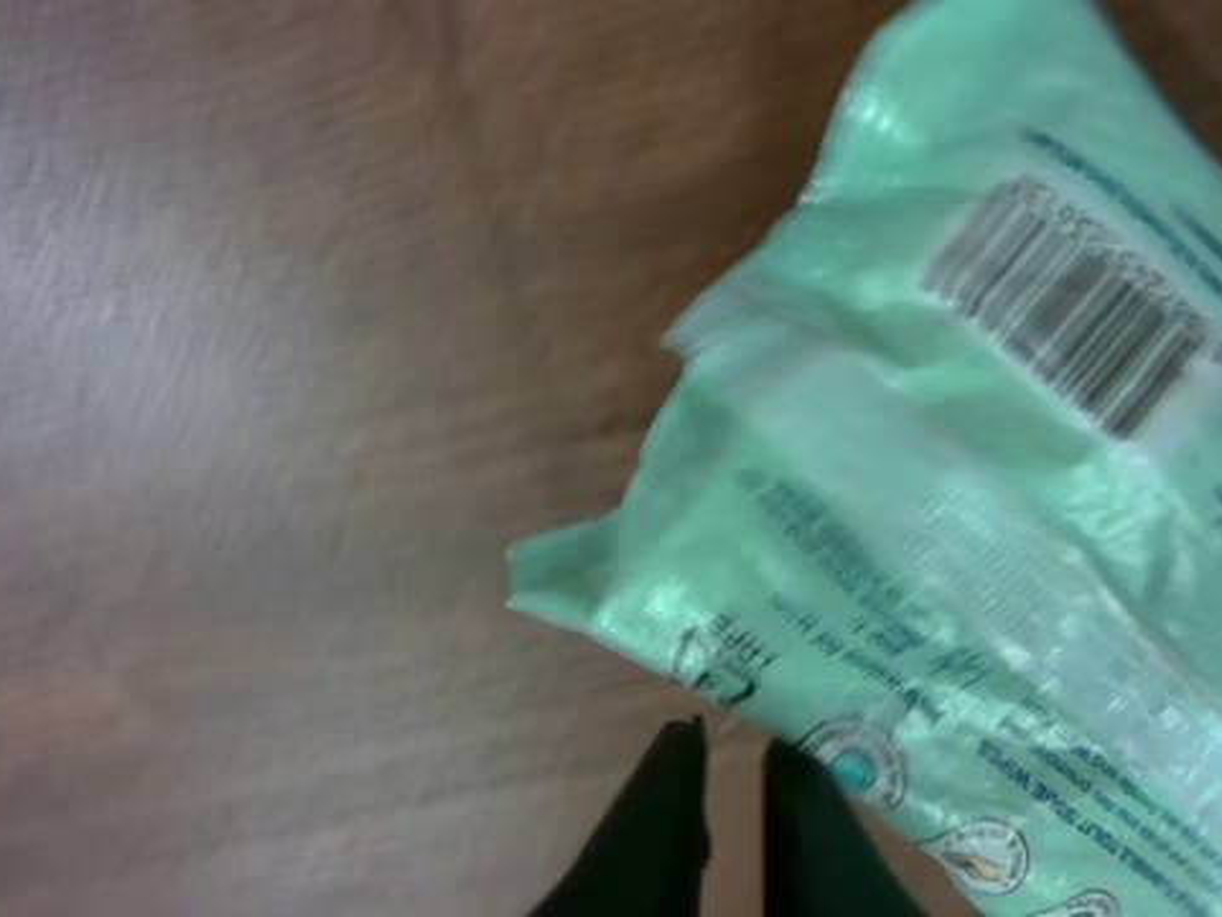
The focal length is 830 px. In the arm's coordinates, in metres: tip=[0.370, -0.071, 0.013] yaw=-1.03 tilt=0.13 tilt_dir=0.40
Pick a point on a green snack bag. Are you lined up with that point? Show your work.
Green snack bag: pixel (1042, 536)
Spot straight below the gripper: (729, 653)
Error right in the image ≈ 0.031 m
Error up in the image ≈ 0.029 m
Image right, in the arm's axes = (cos(yaw), sin(yaw)) = (cos(-1.03), sin(-1.03)) = (0.515, -0.857)
Image up, in the arm's axes = (-sin(yaw), cos(yaw)) = (0.857, 0.515)
Move = error right × image right + error up × image up = 0.031 × (0.515, -0.857) + 0.029 × (0.857, 0.515) = (0.041, -0.012) m
New position = tip + move = (0.370, -0.071) + (0.041, -0.012) = (0.411, -0.083) m
Length of the move = √(0.041² + (-0.012)²) = 0.043 m
Lined up (within 0.02 m)? 0.043 ≥ 0.02, so no
